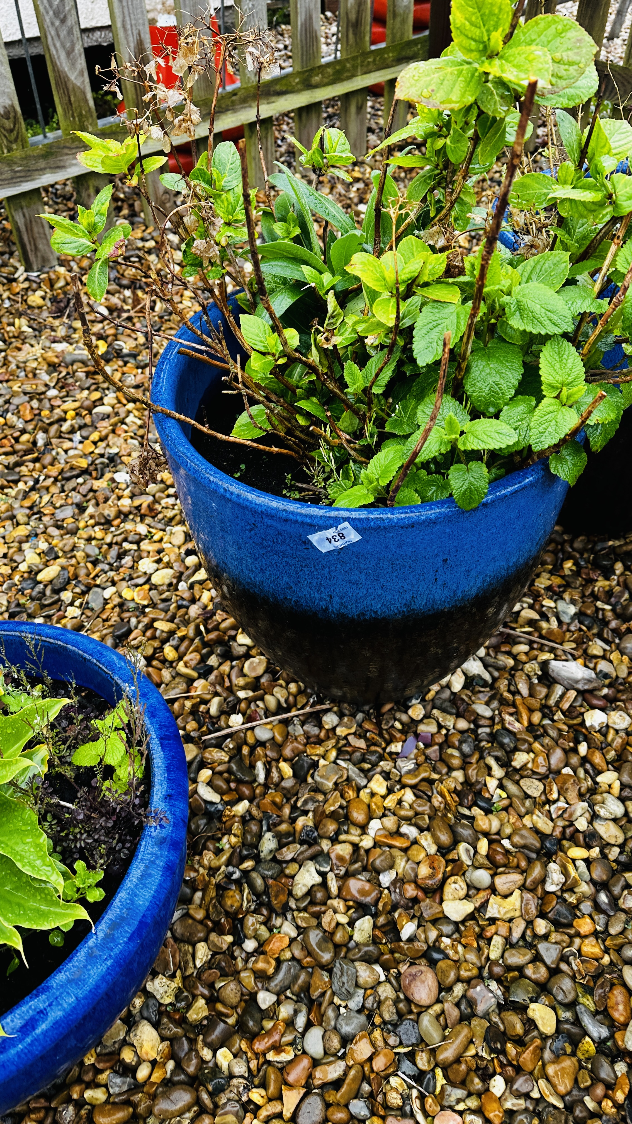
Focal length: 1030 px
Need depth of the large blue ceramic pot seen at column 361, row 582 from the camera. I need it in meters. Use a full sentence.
Seen from the camera, the large blue ceramic pot seen at column 361, row 582 lies at a depth of 1.07 m.
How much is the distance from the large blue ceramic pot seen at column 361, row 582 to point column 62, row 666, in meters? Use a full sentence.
The Euclidean distance from the large blue ceramic pot seen at column 361, row 582 to point column 62, row 666 measures 0.41 m.
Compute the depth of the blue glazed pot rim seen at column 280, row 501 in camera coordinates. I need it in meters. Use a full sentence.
The camera is separated from the blue glazed pot rim seen at column 280, row 501 by 1.04 m.
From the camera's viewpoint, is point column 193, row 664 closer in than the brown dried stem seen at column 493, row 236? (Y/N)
N
